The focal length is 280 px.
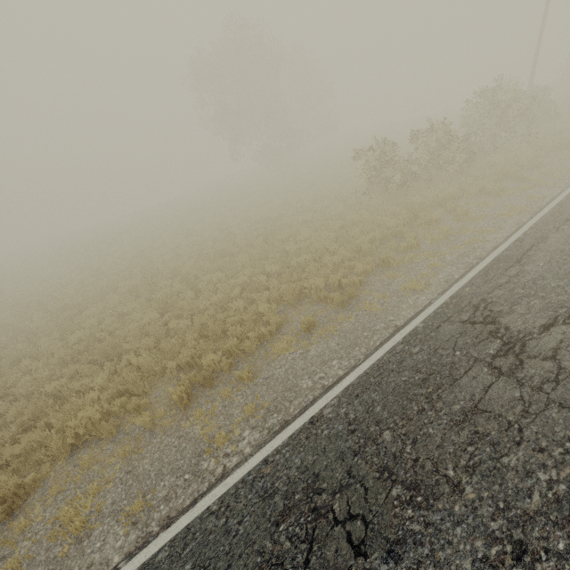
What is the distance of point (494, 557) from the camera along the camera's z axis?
112 inches

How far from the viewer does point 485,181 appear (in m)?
12.7

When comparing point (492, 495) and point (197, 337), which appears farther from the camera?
point (197, 337)

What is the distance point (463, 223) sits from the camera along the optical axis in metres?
9.76

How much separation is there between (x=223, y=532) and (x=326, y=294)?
5591mm

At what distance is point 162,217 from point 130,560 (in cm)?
2878

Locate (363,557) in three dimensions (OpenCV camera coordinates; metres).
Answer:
(0.87, 3.00, 3.13)

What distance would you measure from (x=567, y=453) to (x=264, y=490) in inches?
150

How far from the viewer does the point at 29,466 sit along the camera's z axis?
6.09 meters

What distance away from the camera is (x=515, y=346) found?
4844 millimetres

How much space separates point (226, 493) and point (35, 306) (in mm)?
16345

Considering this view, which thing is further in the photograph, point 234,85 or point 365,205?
point 234,85

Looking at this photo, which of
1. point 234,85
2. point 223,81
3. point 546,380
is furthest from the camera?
point 234,85

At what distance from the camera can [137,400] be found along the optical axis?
21.1 ft

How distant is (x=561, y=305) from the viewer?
529 centimetres

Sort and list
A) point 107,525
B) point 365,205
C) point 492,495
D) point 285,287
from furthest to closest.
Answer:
point 365,205 > point 285,287 > point 107,525 > point 492,495

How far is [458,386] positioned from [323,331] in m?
3.03

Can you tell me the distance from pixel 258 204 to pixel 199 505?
62.0ft

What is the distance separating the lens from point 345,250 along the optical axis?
10.4 meters

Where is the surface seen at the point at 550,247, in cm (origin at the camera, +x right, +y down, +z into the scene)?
(646, -92, 692)

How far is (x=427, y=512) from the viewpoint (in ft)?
10.8

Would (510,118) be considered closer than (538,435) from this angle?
No
